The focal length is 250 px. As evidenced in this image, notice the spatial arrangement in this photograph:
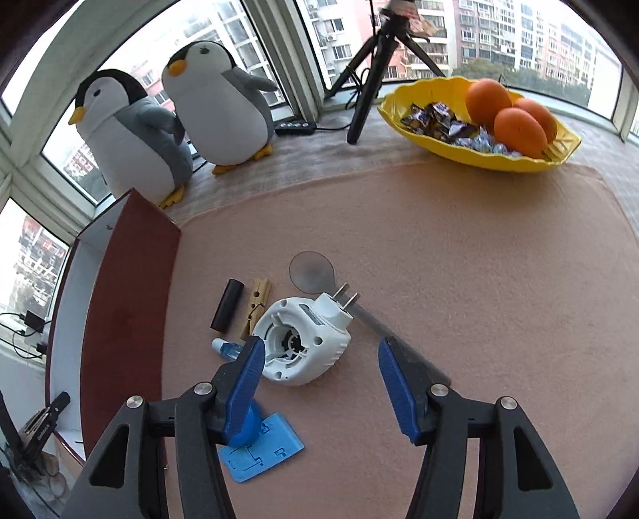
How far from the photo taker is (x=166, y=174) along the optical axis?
12.42 inches

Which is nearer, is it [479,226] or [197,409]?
[197,409]

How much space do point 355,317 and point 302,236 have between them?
99 mm

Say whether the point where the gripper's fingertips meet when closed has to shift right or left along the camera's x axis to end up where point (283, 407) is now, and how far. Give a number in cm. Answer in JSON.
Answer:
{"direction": "left", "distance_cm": 3.2}

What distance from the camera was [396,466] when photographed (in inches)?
5.44

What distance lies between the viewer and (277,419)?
0.171m

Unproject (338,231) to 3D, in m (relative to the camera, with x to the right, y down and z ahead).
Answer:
(0.018, -0.045, 0.237)

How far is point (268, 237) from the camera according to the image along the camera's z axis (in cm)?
25.8

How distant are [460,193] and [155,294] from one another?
1.174 ft

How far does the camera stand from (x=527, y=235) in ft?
0.590

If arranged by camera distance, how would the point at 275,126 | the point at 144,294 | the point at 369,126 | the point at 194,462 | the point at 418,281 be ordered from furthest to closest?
1. the point at 275,126
2. the point at 369,126
3. the point at 144,294
4. the point at 418,281
5. the point at 194,462

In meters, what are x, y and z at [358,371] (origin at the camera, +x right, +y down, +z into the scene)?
(0.029, 0.072, 0.179)

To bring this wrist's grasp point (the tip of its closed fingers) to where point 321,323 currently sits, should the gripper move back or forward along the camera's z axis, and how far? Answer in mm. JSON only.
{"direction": "forward", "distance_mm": 23}

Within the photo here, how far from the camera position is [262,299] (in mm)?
218

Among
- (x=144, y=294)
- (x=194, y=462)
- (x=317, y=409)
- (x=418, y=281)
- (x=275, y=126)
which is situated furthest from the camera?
(x=275, y=126)

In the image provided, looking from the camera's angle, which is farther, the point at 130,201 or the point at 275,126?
the point at 275,126

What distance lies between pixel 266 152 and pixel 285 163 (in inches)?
1.83

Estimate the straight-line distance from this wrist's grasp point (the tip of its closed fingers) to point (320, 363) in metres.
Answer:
0.026

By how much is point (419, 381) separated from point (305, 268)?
16.5 centimetres

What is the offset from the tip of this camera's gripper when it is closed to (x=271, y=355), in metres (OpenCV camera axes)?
(-0.035, 0.018, 0.034)

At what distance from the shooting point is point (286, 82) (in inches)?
11.23

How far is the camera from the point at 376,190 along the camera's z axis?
0.814 ft

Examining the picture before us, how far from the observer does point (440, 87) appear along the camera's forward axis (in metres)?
0.250

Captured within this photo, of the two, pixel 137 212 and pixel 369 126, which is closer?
pixel 137 212

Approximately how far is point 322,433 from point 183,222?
324 mm

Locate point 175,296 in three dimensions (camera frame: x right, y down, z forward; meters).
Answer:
(-0.175, 0.023, 0.261)

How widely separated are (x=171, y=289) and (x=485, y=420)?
0.321 metres
